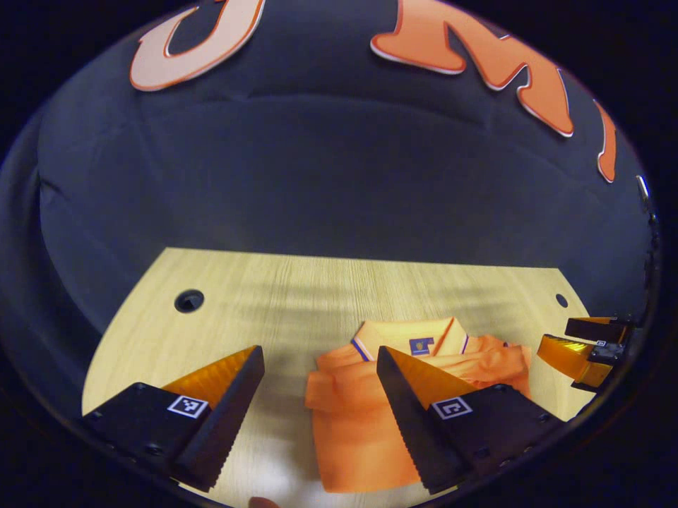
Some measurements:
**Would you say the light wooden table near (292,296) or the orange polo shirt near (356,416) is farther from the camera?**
The light wooden table sits farther back.

